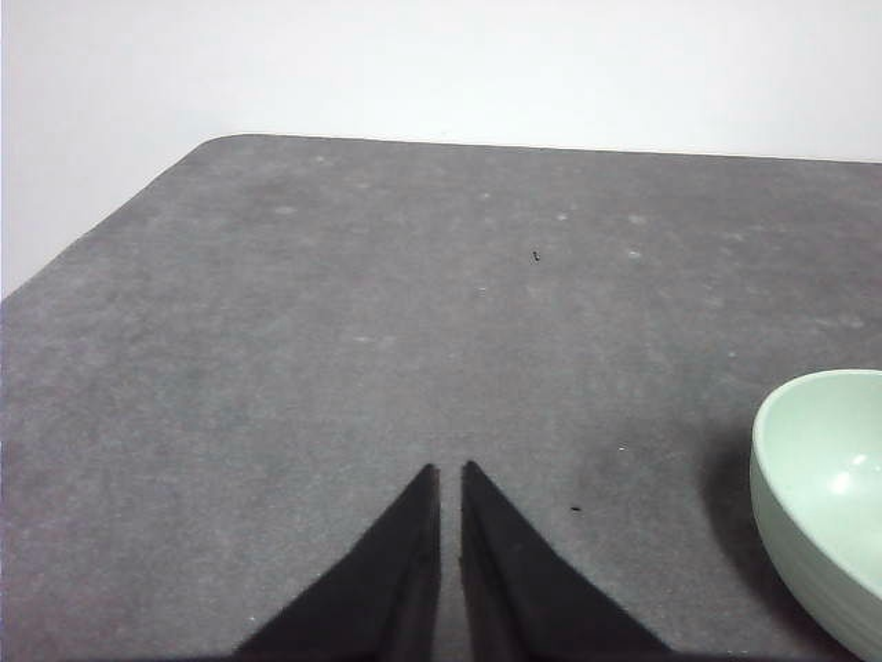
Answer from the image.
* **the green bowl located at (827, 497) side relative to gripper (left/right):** Right
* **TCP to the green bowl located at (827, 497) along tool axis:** 12.6 centimetres
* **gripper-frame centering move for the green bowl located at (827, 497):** 16.3 centimetres right, then 9.2 centimetres down
